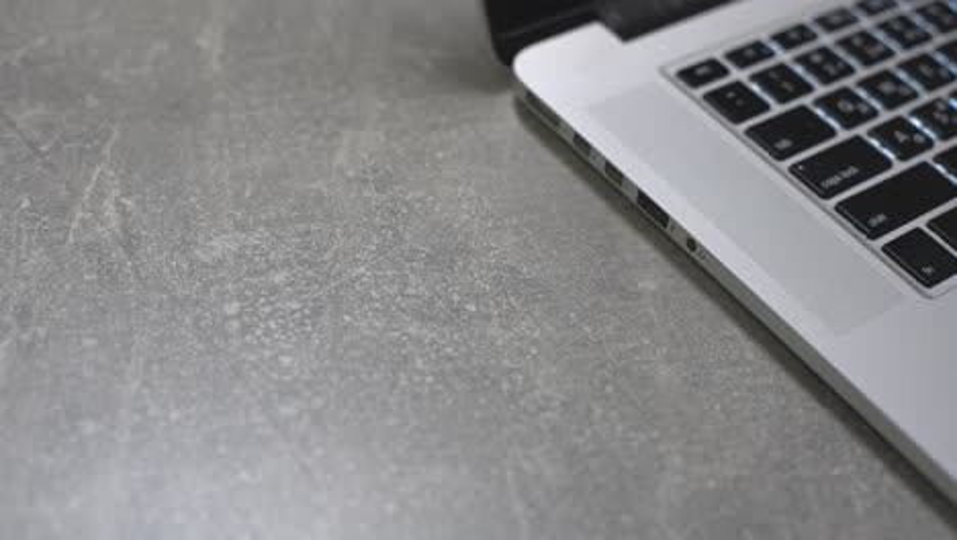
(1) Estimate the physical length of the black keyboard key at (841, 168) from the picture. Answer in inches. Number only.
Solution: 1.0
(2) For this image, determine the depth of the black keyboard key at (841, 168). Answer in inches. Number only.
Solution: 17.1
